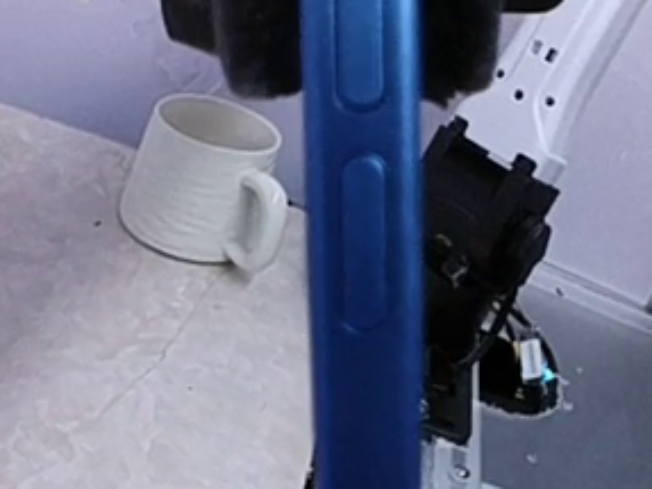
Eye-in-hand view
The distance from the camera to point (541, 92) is 43.3 centimeters.
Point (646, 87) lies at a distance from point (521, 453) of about 36.0 centimeters.
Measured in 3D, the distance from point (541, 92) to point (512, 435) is 21.2 centimeters.
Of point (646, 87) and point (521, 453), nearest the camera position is point (521, 453).
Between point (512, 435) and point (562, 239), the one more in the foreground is point (512, 435).
